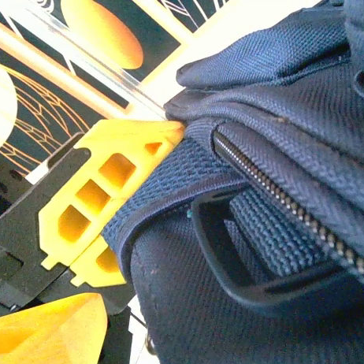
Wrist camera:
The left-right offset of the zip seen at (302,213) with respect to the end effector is 1.4 centimeters right.
